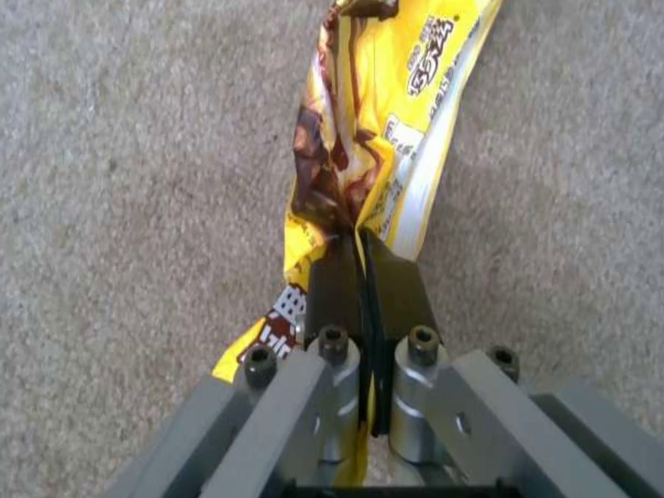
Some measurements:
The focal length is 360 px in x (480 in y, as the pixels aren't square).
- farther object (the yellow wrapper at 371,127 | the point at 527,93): the point at 527,93
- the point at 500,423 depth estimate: 6.8cm
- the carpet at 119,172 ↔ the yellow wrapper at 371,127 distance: 10.8cm
